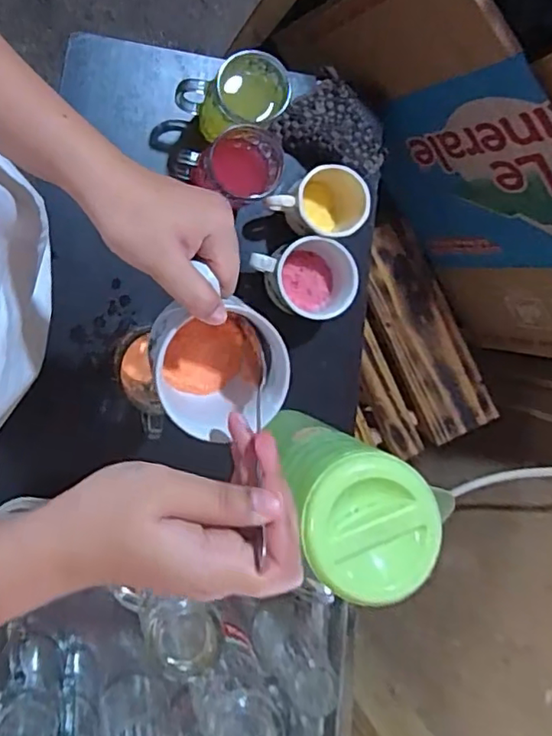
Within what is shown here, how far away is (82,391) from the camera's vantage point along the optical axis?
1.985ft

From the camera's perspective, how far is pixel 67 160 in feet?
1.01

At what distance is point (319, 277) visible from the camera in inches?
26.22

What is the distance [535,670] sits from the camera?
767 millimetres

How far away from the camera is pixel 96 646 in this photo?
0.69 m

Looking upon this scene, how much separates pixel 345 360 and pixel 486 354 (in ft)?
1.45

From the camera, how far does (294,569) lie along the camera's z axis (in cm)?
30.8

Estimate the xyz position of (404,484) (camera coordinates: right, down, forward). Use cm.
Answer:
(8.6, 7.4, 51.7)

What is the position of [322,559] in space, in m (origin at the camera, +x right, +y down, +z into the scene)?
(0.022, 0.128, 0.505)

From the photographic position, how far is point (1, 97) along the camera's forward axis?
0.29 metres

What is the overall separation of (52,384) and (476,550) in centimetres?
59.9

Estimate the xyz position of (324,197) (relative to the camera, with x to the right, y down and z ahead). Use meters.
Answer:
(0.051, -0.204, 0.654)

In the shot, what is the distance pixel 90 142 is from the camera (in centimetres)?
31.4

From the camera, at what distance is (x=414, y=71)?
62.7cm
